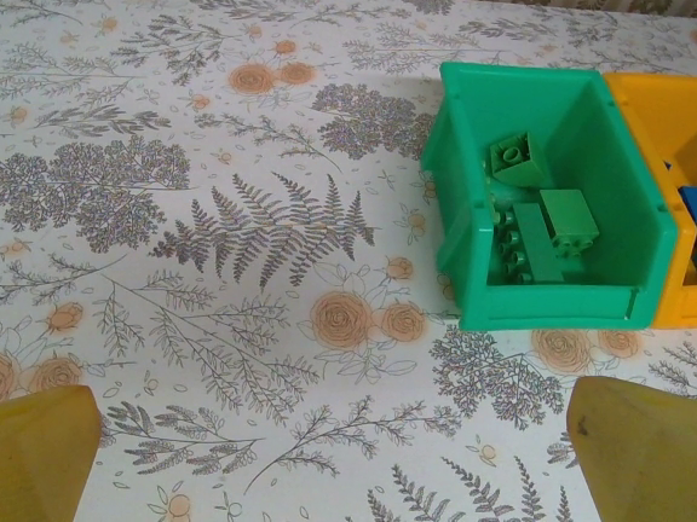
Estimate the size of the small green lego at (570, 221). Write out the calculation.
Actual size ≈ 4.6 cm
Endpoints: (560, 190), (580, 252)
Size in pixels = √((580 - 560)² + (252 - 190)²) = 65 px
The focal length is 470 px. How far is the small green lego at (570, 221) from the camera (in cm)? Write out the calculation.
Depth = focal length × actual size / size in pixels = 470 × 4.6 / 65 = 33.3 cm
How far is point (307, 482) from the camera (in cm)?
25.8
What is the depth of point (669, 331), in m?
0.32
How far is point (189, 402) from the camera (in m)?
0.28
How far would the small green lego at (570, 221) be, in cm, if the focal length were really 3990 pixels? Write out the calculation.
Depth = focal length × actual size / size in pixels = 3990 × 4.6 / 65 = 282.4 cm
